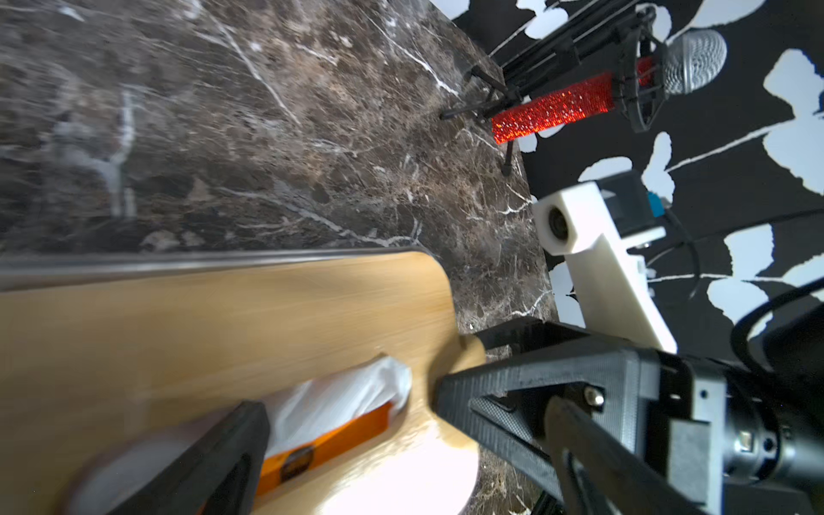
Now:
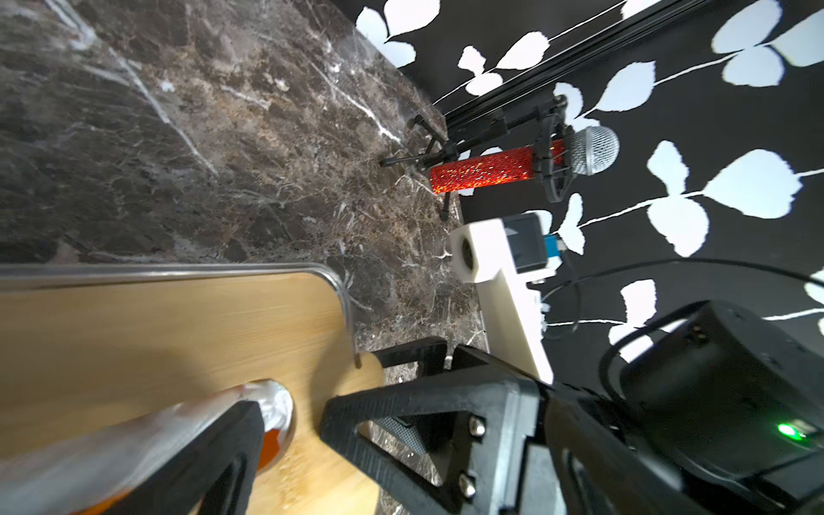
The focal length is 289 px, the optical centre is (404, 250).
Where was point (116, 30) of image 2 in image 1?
[215, 0]
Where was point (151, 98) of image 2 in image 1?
[245, 58]
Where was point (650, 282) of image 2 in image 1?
[767, 227]
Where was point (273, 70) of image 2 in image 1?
[337, 28]
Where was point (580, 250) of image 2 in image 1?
[669, 198]
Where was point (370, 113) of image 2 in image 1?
[427, 67]
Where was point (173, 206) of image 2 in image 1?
[270, 151]
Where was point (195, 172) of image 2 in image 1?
[283, 122]
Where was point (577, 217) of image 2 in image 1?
[665, 160]
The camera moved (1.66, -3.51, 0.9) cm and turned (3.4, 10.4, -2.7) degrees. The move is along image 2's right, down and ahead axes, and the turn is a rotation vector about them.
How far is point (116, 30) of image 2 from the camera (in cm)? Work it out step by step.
In image 1: (215, 0)
Lens distortion: small, but non-square pixels can throw off triangulation
Depth by eye: about 18.5 cm
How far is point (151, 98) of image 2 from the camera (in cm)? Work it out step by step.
In image 1: (245, 58)
Lens distortion: small, but non-square pixels can throw off triangulation
Depth by eye: about 19.4 cm
